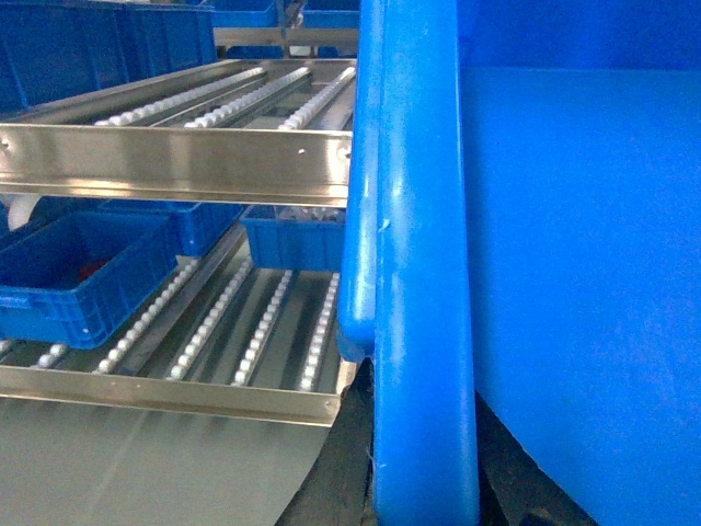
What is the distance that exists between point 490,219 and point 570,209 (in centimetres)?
6.1

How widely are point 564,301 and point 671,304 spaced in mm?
49

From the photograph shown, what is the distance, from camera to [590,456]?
0.655 feet

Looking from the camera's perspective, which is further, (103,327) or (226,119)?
(103,327)

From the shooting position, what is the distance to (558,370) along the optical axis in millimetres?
217

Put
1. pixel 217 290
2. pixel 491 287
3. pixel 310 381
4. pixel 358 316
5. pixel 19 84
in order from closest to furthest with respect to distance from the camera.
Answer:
pixel 358 316, pixel 491 287, pixel 19 84, pixel 310 381, pixel 217 290

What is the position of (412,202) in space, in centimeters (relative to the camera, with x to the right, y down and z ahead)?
(0.8, -1.2, 7.6)

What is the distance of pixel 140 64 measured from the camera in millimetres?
945

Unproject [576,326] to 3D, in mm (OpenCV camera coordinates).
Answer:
(116, 28, 241)

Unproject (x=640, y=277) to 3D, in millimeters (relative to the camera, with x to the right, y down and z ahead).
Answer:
(147, 2, 234)

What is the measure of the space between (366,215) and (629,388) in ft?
0.655

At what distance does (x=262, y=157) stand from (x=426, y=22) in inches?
20.89

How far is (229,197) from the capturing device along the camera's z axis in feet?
2.038

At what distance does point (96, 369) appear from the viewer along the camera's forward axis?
3.502 feet

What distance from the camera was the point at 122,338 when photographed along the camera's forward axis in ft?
3.961

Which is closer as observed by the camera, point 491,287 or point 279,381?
point 491,287

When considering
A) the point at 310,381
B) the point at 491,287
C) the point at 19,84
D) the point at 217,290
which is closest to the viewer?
the point at 491,287

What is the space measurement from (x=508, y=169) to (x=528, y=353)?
0.105m

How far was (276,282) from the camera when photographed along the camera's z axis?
149.6 centimetres

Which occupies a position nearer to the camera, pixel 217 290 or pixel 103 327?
pixel 103 327

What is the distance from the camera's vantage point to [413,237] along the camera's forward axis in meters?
0.074

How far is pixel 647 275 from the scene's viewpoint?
23.1 centimetres

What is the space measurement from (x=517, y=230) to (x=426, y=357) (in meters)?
0.186
